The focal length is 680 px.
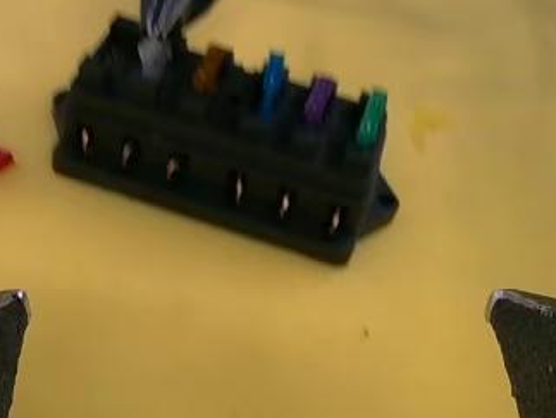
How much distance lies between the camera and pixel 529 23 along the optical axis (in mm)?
330

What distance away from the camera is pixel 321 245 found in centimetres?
19.9

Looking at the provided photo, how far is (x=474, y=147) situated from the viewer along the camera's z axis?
260 mm

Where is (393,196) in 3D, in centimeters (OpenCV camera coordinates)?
(3.5, -0.4, 21.9)

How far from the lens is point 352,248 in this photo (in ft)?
0.660

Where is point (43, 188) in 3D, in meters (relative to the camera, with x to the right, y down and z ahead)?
(-0.073, -0.007, 0.204)

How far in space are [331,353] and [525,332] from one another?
9.6 cm

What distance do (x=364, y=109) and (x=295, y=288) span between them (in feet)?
0.181

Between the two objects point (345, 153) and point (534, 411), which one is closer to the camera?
point (534, 411)

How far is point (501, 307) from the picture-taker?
0.103 m

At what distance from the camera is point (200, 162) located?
0.197 metres

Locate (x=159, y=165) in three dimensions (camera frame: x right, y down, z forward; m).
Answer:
(-0.036, -0.013, 0.200)

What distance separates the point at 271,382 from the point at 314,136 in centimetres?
6.8

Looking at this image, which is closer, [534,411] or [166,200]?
[534,411]

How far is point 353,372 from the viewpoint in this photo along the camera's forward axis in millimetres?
185

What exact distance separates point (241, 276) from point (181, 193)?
3.0cm

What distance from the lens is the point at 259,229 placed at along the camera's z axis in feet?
0.659

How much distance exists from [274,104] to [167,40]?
0.035 meters

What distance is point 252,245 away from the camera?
20.7cm
